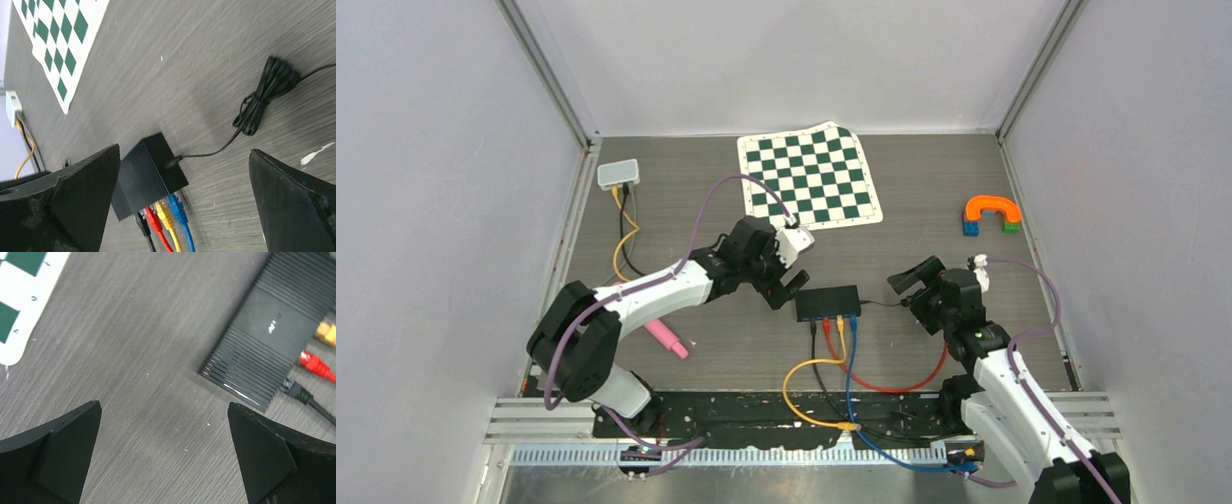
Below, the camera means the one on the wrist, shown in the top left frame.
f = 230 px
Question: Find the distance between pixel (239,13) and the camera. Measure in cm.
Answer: about 16.5 cm

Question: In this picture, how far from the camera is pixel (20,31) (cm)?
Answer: about 57.0 cm

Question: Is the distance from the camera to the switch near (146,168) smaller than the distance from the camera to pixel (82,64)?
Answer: yes

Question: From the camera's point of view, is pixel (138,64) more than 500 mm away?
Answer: no

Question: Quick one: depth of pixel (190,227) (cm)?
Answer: about 25.7 cm

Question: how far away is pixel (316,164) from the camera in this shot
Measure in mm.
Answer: about 146 mm

